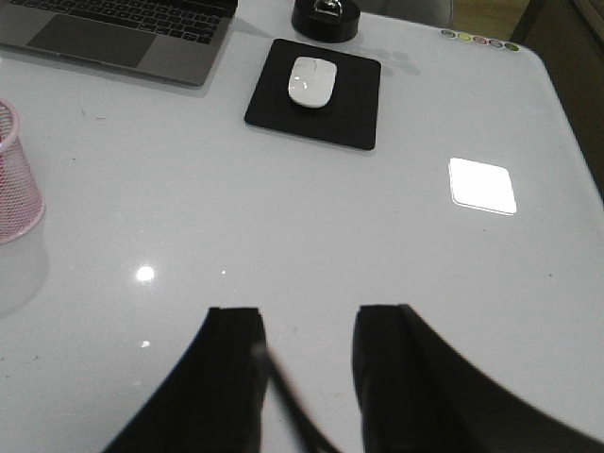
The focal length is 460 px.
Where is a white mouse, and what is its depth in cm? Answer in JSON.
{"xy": [313, 75], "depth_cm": 61.6}
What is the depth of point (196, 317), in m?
0.40
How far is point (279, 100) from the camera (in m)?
0.60
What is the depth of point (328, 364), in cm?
38.6
